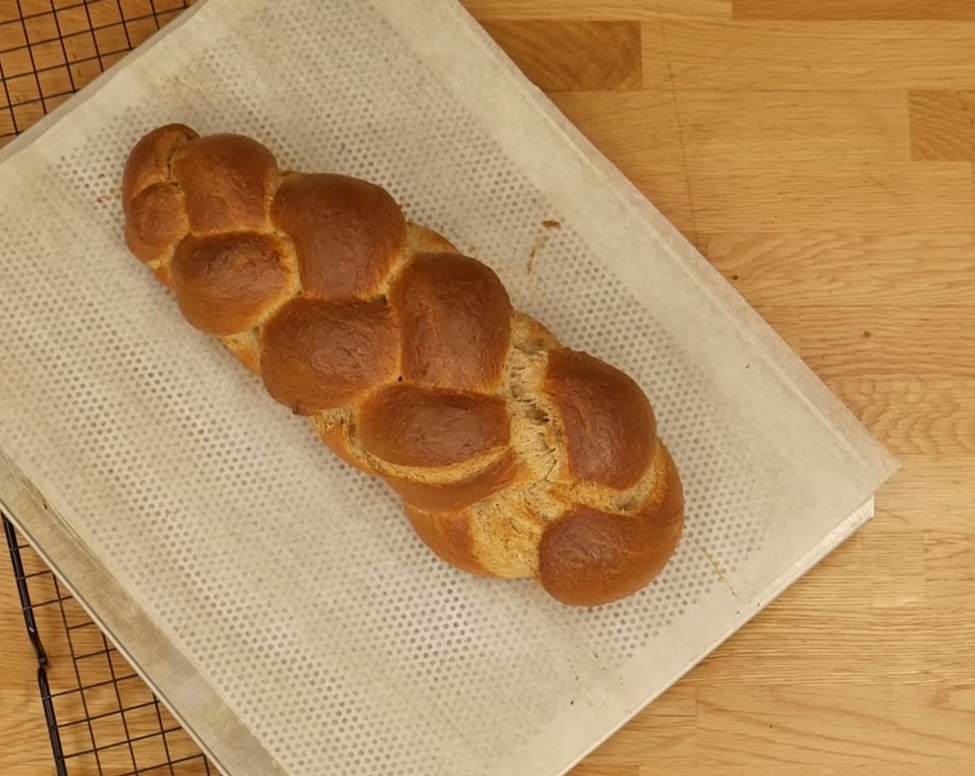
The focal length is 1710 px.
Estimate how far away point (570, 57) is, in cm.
88.6
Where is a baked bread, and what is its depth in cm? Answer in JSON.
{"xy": [410, 366], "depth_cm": 77.4}
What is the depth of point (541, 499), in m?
0.79
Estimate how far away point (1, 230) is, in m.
0.85
